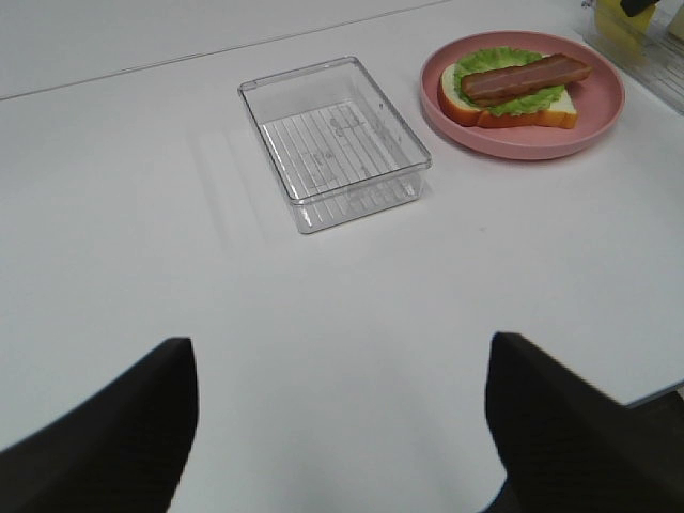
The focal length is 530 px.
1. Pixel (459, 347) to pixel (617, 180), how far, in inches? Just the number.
9.7
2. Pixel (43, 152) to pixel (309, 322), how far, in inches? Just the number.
14.3
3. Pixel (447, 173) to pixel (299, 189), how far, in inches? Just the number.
5.8
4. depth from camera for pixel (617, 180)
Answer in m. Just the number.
0.505
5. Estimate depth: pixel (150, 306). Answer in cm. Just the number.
43.0
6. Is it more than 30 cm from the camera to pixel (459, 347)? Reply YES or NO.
YES
